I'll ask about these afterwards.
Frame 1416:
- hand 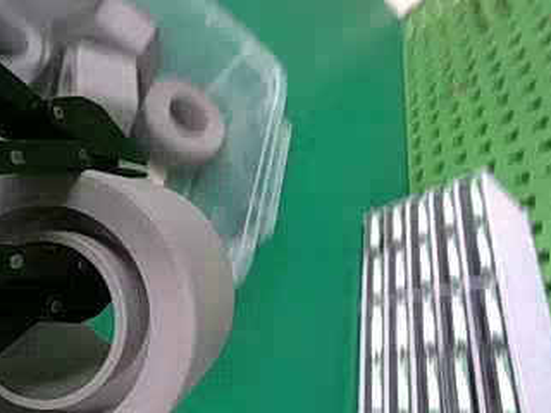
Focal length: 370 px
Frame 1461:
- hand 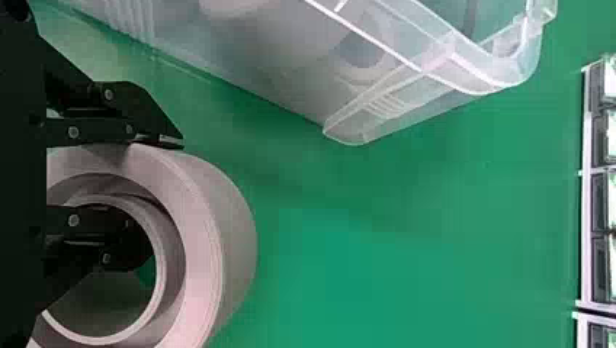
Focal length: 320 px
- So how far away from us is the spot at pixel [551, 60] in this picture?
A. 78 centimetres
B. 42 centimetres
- B
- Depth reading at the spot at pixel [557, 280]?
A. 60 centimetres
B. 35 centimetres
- B
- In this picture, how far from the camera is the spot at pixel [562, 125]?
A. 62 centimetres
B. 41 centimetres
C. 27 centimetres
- B
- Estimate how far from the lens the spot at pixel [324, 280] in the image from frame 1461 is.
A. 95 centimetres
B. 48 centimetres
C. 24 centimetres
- C
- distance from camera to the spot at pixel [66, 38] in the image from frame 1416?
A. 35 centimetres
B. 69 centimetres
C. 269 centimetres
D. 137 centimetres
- A
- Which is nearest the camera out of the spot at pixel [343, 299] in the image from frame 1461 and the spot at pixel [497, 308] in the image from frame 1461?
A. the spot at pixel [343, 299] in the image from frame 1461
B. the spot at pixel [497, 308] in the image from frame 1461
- A
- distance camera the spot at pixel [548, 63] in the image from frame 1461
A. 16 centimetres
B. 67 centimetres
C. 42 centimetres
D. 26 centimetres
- C
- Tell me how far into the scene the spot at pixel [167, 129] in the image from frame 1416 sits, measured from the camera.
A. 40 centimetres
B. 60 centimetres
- A
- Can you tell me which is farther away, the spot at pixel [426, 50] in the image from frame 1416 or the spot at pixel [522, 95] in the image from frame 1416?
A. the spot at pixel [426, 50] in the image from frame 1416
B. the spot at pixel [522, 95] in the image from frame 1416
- A
